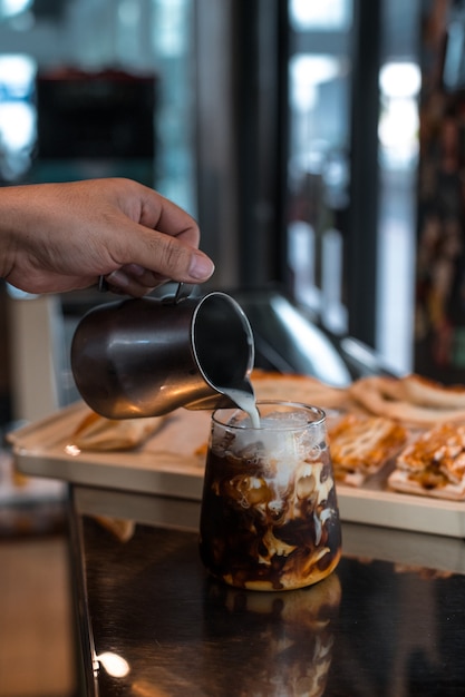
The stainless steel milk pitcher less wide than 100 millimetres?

Yes

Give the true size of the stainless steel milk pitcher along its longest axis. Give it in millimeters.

Approximately 111 millimetres.

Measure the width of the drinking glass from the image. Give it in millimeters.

Somewhere near 76 millimetres.

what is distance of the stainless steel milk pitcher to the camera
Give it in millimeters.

864 millimetres from the camera.

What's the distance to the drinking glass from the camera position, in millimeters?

814 millimetres, roughly.

